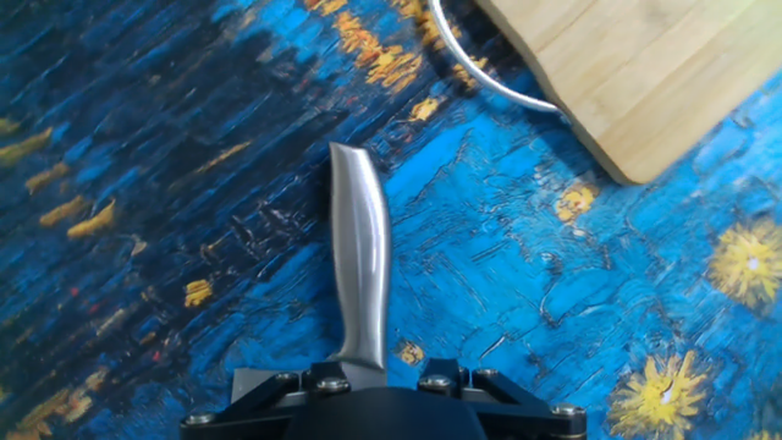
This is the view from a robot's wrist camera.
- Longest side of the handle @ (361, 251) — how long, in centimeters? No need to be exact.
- approximately 11 cm
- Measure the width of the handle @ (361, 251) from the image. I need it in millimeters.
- approximately 30 mm
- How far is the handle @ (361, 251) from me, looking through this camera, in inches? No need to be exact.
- approximately 11 in
